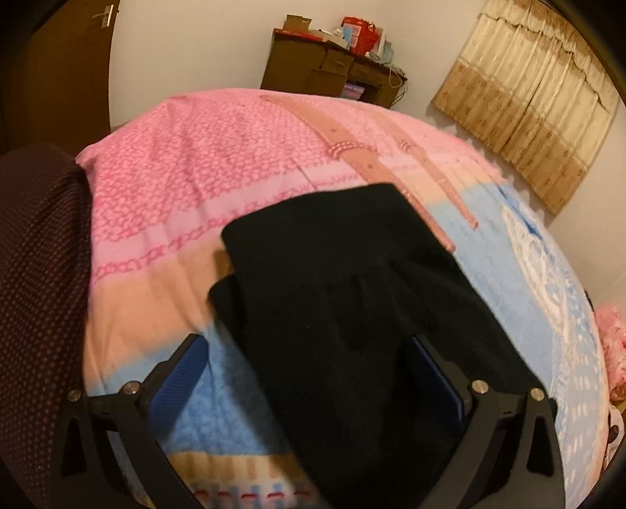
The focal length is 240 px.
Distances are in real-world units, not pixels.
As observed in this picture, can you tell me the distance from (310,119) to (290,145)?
0.213 ft

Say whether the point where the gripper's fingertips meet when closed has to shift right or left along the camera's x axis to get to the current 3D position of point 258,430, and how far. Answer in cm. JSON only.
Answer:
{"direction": "left", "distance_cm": 2.0}

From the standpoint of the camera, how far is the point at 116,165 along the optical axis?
0.126m

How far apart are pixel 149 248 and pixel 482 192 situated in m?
0.452

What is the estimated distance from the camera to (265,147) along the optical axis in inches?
6.70

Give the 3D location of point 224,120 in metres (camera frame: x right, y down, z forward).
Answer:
(-0.075, -0.138, 0.184)

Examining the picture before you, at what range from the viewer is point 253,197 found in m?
0.144

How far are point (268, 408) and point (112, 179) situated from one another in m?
0.174

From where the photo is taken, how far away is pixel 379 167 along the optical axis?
0.202m

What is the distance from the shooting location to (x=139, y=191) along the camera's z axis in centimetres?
12.4

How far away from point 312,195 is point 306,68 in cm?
162.5

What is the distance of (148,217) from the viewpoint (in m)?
0.119

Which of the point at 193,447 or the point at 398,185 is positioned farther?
the point at 398,185

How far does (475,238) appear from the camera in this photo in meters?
0.213

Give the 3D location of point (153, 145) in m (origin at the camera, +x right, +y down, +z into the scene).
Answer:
(-0.127, -0.103, 0.152)

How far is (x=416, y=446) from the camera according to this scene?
0.079m

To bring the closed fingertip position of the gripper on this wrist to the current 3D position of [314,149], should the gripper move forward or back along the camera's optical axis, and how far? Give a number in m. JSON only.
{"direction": "forward", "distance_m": 0.053}

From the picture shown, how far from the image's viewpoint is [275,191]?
5.92 inches

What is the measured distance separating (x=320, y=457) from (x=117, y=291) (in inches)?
4.77

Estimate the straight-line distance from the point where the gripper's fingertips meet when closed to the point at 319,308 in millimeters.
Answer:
42

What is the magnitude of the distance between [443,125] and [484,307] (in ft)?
7.443

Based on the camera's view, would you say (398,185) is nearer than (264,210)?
No

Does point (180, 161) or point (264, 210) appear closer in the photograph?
point (264, 210)

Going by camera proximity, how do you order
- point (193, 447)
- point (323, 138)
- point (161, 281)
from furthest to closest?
1. point (323, 138)
2. point (161, 281)
3. point (193, 447)

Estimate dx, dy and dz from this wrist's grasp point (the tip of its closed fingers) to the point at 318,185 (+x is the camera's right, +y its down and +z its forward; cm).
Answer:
(1.0, -9.3, 3.2)

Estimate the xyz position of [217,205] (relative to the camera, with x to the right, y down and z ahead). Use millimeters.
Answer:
(-53, -38, 135)

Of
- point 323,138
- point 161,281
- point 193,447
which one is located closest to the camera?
point 193,447
